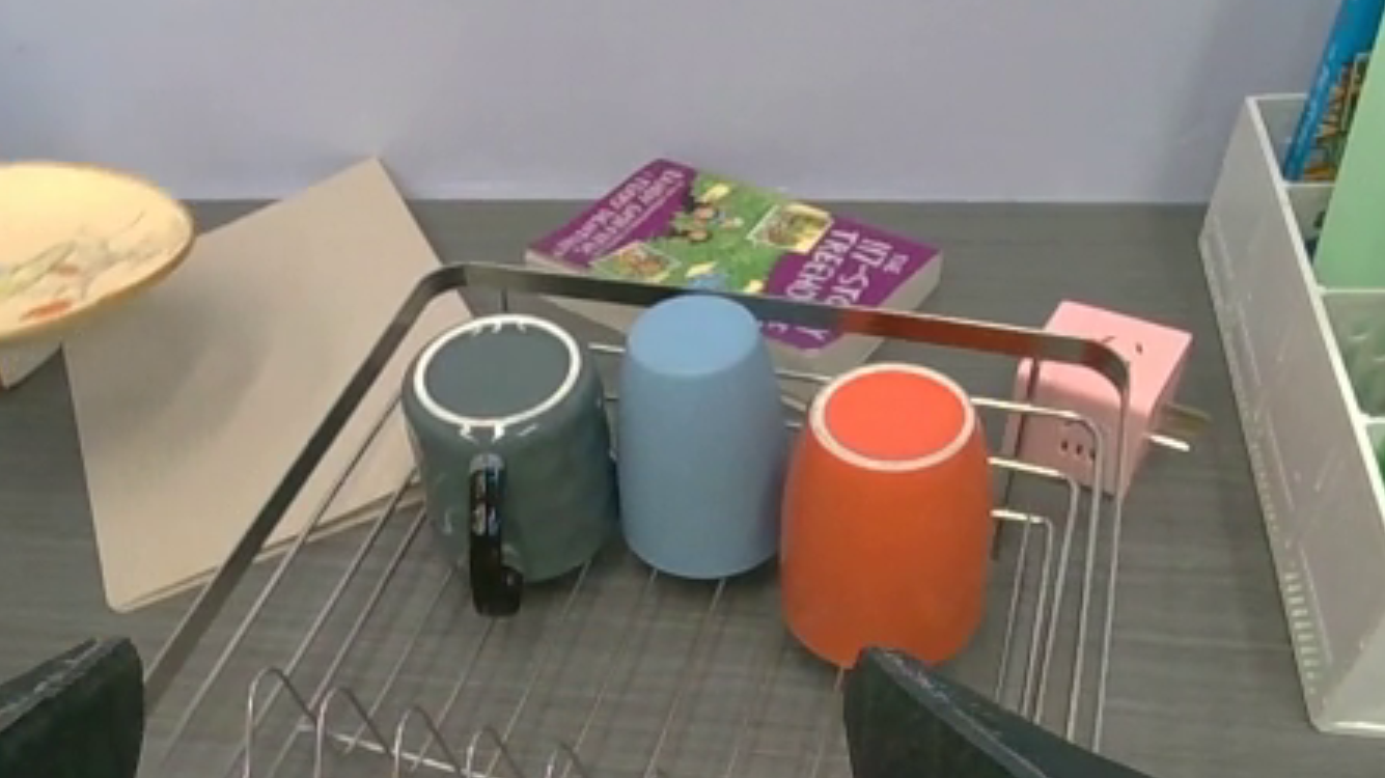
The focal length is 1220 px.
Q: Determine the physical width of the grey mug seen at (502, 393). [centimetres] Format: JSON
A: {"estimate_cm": 7.8}
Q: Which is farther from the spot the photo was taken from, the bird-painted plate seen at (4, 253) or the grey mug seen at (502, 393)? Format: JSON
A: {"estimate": "bird-painted plate"}
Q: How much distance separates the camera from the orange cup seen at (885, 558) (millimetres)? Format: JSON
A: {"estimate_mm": 445}
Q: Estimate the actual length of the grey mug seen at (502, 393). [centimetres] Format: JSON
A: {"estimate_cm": 11.6}
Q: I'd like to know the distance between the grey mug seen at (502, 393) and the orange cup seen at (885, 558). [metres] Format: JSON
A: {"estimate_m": 0.164}
